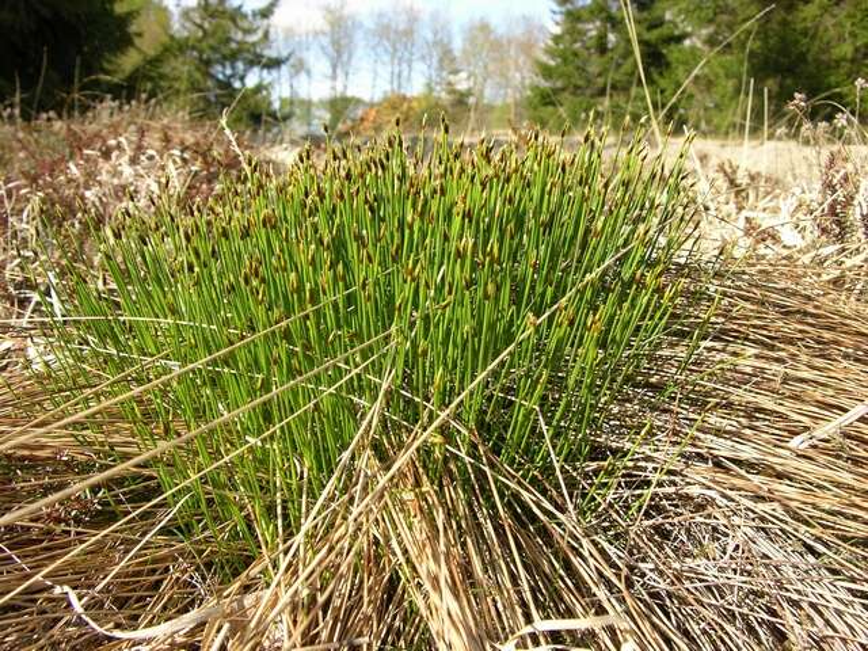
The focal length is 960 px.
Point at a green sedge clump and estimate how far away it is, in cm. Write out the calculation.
Pixel: (383, 311)
Edges: (57, 381), (686, 240)
Size in the image = √((686 − 57)² + (381 − 240)²) = 645 px
Physical size ≈ 30.0 cm
Distance from the camera = focal length × physical size ÷ size in the image = 960 × 30.0 ÷ 645 = 44.7 cm
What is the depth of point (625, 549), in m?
0.42
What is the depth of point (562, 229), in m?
0.48
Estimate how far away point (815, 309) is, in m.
0.56
